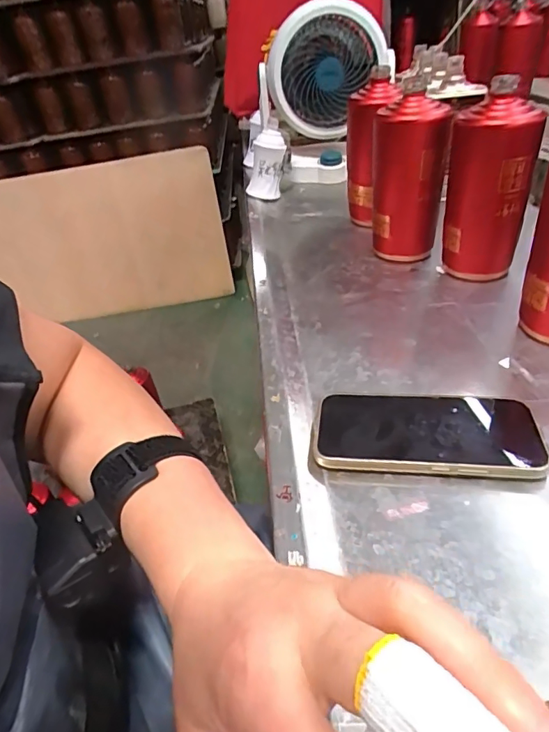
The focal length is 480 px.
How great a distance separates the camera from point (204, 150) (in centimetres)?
163.1

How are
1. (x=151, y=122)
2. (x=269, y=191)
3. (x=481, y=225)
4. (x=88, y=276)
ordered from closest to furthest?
(x=481, y=225) → (x=269, y=191) → (x=151, y=122) → (x=88, y=276)

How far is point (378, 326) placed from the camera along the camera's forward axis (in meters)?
0.495

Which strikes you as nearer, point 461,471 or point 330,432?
point 461,471

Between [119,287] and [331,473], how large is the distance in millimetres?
1752

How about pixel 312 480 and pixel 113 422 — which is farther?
pixel 312 480

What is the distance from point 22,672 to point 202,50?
1.842m

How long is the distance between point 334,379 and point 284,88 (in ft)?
1.936

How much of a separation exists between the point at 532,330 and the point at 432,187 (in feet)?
0.660

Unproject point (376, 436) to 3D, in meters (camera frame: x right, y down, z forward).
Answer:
(0.073, 0.051, 0.344)

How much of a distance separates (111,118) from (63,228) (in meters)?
0.436

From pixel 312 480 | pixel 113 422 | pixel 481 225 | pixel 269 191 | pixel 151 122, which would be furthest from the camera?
pixel 151 122

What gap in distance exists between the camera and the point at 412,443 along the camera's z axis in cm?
34.1

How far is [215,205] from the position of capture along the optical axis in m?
1.703

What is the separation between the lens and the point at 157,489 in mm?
265

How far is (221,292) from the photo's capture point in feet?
6.102

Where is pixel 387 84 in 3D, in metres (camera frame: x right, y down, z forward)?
(0.140, -0.349, 0.603)

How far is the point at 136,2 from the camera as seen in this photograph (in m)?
1.394

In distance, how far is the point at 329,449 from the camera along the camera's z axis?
34.0 cm

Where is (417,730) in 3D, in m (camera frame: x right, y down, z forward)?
(0.032, 0.081, 0.106)

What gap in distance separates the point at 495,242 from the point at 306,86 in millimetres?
486

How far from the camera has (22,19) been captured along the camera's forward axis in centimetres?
142.1

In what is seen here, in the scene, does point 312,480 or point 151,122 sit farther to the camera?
point 151,122
